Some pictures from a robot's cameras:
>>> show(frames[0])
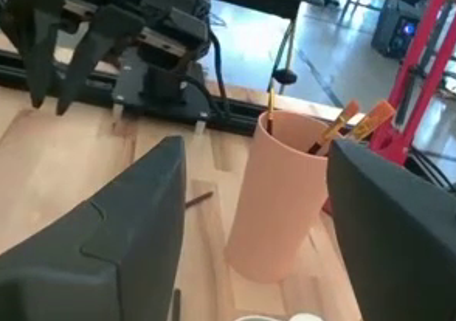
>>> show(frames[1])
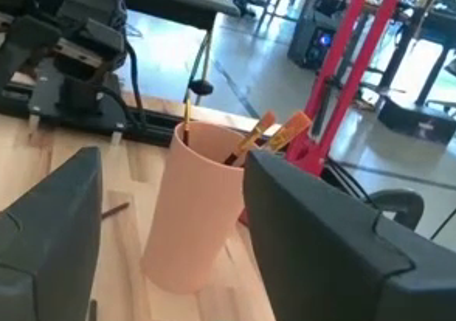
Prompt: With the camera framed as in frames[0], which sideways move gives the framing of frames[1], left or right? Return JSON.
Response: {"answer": "right"}

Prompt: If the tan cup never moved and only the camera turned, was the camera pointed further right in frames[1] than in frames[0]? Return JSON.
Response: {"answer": "yes"}

